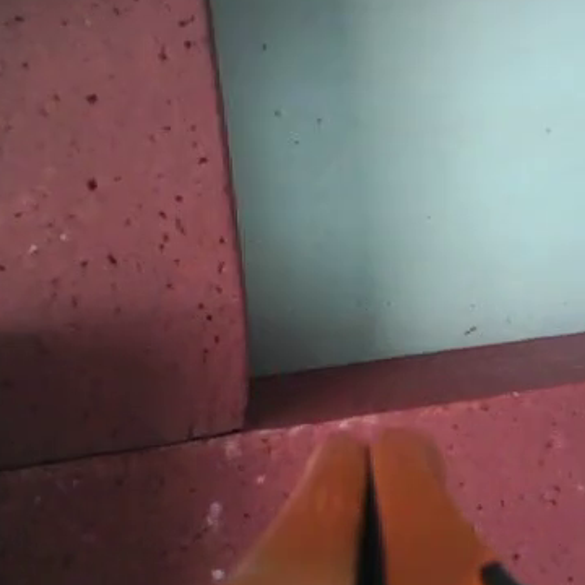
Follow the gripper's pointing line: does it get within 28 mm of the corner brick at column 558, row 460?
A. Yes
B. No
B
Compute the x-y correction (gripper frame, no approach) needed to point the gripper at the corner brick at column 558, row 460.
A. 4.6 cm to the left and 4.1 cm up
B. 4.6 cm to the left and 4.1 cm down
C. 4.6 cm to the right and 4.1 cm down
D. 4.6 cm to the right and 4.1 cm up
C
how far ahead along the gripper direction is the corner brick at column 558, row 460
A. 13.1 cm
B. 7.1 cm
B
